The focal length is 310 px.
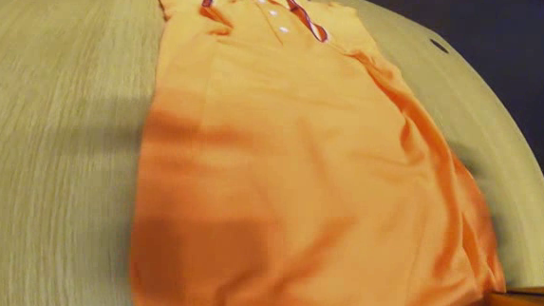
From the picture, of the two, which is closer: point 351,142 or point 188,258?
point 188,258

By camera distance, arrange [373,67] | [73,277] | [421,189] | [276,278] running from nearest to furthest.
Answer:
[73,277], [276,278], [421,189], [373,67]

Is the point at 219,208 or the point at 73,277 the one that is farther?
the point at 219,208

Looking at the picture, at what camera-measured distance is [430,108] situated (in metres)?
0.360

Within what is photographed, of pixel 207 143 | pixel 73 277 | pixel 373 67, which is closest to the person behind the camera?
pixel 73 277

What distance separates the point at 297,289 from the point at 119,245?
98mm

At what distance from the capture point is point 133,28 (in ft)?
0.878

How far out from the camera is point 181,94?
0.685 feet

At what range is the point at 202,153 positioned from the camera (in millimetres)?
181

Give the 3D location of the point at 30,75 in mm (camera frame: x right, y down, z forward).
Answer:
(-188, -91, 190)

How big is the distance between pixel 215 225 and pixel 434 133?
0.754ft

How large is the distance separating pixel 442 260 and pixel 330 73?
209 mm

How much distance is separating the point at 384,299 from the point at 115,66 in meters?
0.275

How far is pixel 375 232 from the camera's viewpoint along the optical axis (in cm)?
18.8

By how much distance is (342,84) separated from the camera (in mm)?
284

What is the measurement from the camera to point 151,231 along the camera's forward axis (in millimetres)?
141

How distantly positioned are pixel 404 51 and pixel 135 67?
44.5cm

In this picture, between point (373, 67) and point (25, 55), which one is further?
point (373, 67)

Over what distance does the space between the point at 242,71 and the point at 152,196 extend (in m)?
0.145

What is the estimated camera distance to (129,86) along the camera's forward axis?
0.683 feet

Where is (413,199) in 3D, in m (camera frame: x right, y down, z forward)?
(0.113, 0.032, 0.221)

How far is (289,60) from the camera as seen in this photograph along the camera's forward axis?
0.283m

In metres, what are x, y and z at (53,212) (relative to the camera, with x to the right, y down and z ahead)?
(-0.116, 0.031, 0.129)
